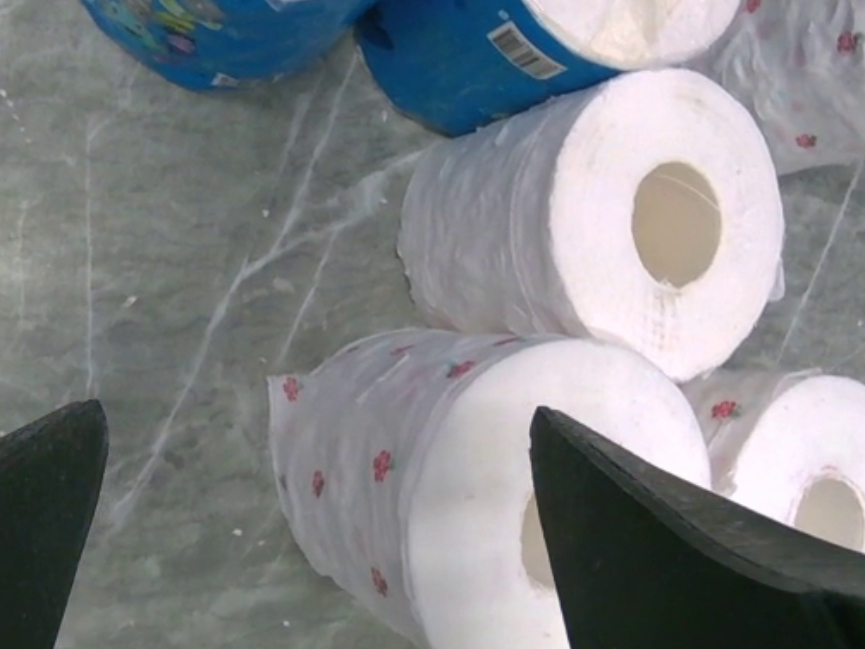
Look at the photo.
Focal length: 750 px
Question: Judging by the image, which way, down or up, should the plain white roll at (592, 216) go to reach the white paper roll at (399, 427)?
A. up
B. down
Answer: B. down

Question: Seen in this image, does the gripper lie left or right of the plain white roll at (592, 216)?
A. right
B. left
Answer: B. left

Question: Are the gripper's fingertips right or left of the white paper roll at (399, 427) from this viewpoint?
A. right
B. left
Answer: B. left

